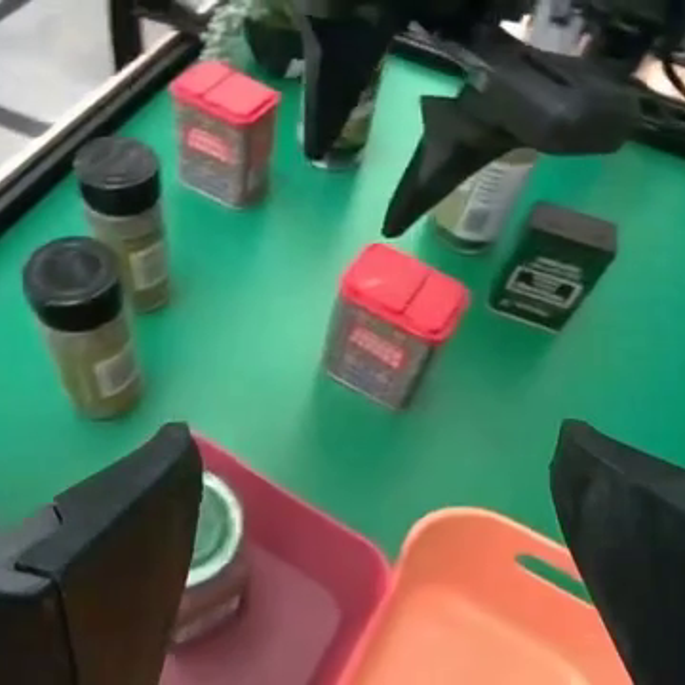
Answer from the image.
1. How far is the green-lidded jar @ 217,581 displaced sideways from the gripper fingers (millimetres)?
46 mm to the left
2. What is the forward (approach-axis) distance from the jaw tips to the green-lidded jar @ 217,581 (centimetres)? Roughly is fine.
8 cm
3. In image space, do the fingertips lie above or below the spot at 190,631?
Above
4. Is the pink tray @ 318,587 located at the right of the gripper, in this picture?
No
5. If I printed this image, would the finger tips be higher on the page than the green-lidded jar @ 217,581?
Yes
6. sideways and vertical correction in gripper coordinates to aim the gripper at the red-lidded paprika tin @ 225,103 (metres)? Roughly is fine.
0.07 m to the left, 0.07 m up
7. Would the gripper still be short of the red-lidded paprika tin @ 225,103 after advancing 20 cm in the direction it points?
Yes
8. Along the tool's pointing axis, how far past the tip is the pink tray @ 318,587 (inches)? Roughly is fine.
6 in
